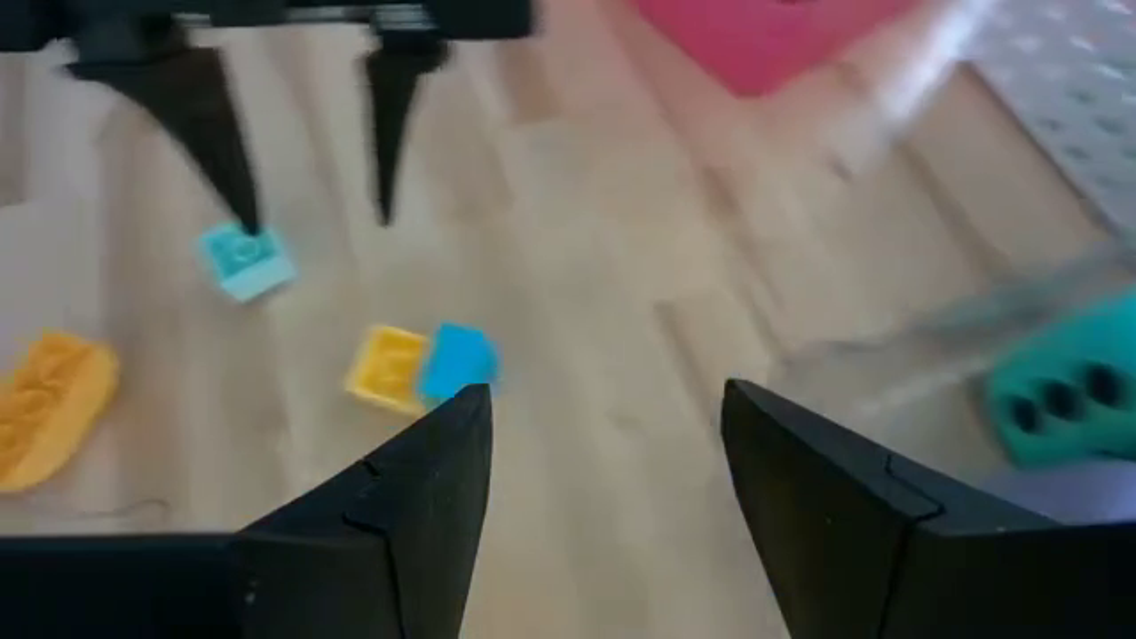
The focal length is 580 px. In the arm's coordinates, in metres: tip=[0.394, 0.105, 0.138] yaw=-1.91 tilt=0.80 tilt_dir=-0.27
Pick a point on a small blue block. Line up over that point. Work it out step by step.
Small blue block: pixel (251, 263)
Spot straight below the gripper: (616, 512)
Gap right in the image ≈ -0.166 m
Gap up in the image ≈ 0.108 m
Image right, in the arm's axes = (cos(yaw), sin(yaw)) = (cos(-1.91), sin(-1.91)) = (-0.333, -0.943)
Image up, in the arm's axes = (-sin(yaw), cos(yaw)) = (0.943, -0.333)
Move = gap right * image right + gap up * image up = -0.166 * (-0.333, -0.943) + 0.108 * (0.943, -0.333) = (0.157, 0.121) m
New position = tip + move = (0.394, 0.105) + (0.157, 0.121) = (0.551, 0.226) m
Length of the move = sqrt(0.157^2 + 0.121^2) = 0.198 m
Lined up before the move (within 0.02 m)? 0.198 >= 0.02, so no
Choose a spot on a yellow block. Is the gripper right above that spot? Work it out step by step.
Yellow block: pixel (396, 348)
Spot straight below the gripper: (616, 512)
Gap right in the image ≈ -0.093 m
Gap up in the image ≈ 0.066 m
Image right, in the arm's axes = (cos(yaw), sin(yaw)) = (cos(-1.91), sin(-1.91)) = (-0.333, -0.943)
Image up, in the arm's axes = (-sin(yaw), cos(yaw)) = (0.943, -0.333)
Move = gap right * image right + gap up * image up = -0.093 * (-0.333, -0.943) + 0.066 * (0.943, -0.333) = (0.093, 0.066) m
New position = tip + move = (0.394, 0.105) + (0.093, 0.066) = (0.487, 0.171) m
Length of the move = sqrt(0.093^2 + 0.066^2) = 0.114 m
Lined up (within 0.02 m)? 0.114 >= 0.02, so no
